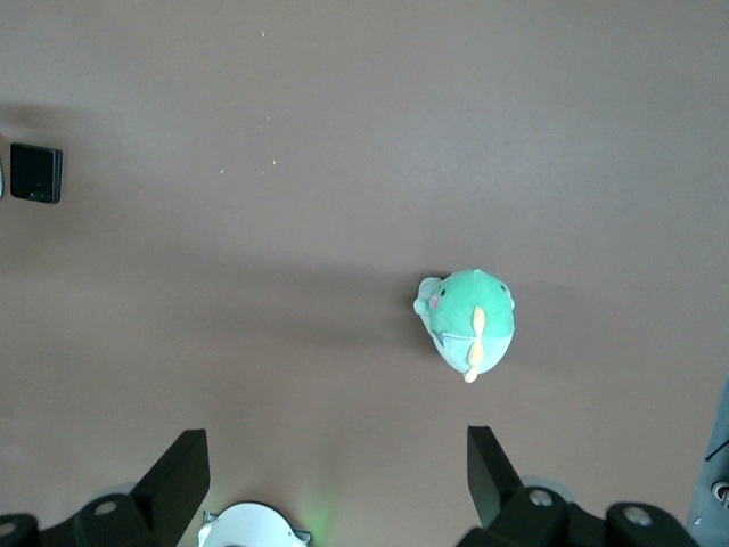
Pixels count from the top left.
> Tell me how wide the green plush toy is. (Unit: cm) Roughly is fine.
10 cm
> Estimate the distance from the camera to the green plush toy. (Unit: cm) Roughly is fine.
48 cm
